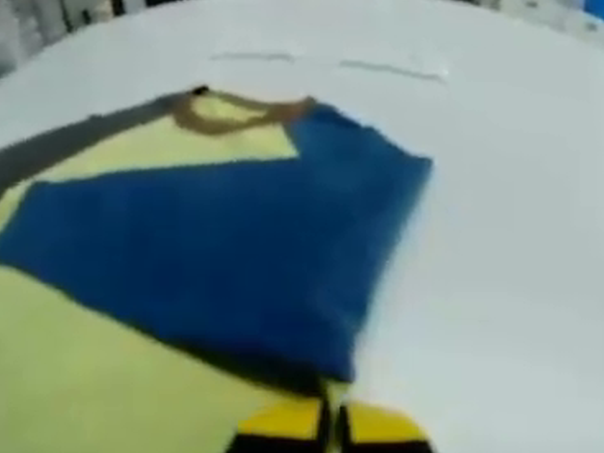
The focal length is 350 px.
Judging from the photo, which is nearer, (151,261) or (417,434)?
(417,434)

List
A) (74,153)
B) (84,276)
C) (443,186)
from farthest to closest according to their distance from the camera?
(74,153)
(443,186)
(84,276)

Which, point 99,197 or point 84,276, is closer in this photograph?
point 84,276

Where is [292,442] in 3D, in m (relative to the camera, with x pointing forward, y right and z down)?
(0.077, -0.003, 0.056)

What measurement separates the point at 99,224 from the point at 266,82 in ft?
0.71

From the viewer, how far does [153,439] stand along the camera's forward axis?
0.11 meters

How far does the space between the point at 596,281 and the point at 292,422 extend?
177 mm

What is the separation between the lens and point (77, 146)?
0.29 meters

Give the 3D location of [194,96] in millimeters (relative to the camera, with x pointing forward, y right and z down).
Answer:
(310, -106, -128)

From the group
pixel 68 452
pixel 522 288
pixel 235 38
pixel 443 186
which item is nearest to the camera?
pixel 68 452

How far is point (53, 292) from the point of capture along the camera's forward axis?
16.8cm

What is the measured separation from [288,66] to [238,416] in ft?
1.15

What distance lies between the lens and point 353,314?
137mm

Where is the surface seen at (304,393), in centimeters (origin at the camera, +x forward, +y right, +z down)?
(12.2, 0.0, 6.4)

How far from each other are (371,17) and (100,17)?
598.7cm

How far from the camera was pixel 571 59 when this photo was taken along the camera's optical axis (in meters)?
0.41

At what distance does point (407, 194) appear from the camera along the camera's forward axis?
184 mm

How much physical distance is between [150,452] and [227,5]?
3.105ft

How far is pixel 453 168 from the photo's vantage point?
0.21m

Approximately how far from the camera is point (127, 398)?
0.409ft

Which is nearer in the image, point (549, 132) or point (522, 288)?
point (522, 288)

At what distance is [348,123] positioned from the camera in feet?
0.81

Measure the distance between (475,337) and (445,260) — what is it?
44 millimetres
